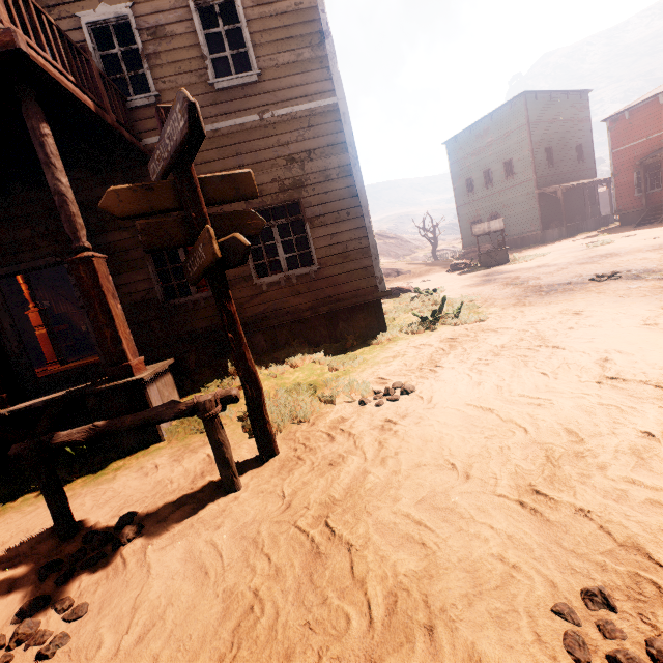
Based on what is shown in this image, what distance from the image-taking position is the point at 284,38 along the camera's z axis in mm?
6465

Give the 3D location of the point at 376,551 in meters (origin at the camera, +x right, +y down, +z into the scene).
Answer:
(0.27, 1.33, 2.01)

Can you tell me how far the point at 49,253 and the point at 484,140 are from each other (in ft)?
105

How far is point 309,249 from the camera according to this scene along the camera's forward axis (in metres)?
7.16

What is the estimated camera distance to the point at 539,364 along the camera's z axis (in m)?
4.09

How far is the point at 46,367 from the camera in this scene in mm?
10367

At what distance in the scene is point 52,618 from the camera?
82.2 inches

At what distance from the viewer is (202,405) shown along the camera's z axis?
2.82 m

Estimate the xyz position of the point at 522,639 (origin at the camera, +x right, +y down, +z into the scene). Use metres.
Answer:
(0.81, 1.30, 1.40)

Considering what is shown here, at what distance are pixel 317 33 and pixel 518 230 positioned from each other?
87.9 ft

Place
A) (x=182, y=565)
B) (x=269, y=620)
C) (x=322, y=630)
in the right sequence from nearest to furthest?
(x=322, y=630) < (x=269, y=620) < (x=182, y=565)

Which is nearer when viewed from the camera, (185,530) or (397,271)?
(185,530)

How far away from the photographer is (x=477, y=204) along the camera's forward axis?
1208 inches

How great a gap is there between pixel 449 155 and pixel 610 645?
121 ft

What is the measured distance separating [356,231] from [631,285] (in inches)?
227

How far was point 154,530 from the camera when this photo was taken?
2697 millimetres

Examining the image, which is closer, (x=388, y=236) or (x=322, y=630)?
(x=322, y=630)

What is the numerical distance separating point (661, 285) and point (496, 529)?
23.2 ft

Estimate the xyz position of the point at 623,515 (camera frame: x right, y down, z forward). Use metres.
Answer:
(1.64, 1.04, 1.87)

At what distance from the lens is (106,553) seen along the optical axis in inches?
102

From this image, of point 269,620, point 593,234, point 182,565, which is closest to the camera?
point 269,620

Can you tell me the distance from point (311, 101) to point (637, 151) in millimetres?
25041
